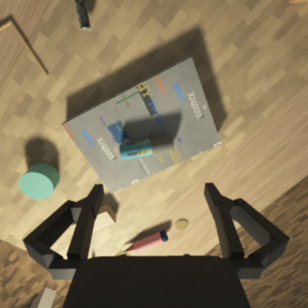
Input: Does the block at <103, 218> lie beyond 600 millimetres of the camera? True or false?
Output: False
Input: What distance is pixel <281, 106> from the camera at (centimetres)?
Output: 27.6
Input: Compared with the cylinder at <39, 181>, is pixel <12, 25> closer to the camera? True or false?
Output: True
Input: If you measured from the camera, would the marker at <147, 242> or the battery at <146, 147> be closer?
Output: battery
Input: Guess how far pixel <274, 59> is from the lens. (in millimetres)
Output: 249
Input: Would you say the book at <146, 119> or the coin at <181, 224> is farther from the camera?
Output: coin
